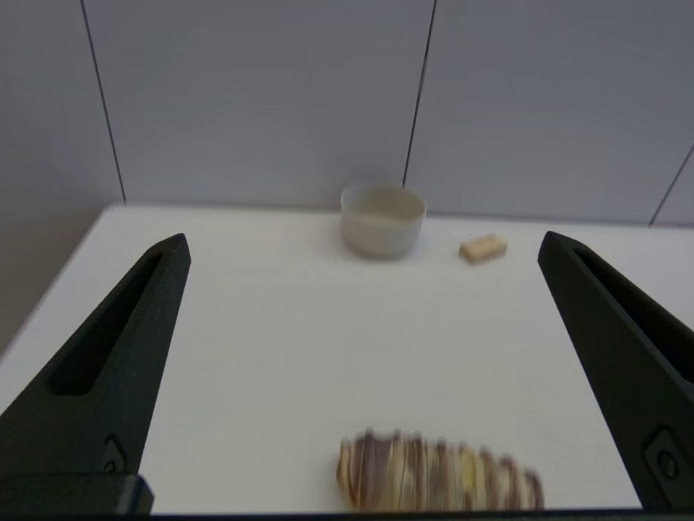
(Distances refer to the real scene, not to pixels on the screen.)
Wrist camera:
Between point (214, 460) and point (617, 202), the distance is 67.0 cm.
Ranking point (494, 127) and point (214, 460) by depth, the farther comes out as point (494, 127).
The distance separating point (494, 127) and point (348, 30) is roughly 23.2 cm.
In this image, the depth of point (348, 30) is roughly 54.6 cm.
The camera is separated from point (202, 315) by 49.9 cm.
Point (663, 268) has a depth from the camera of 64.7 cm.
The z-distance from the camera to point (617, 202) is 71.5 cm.
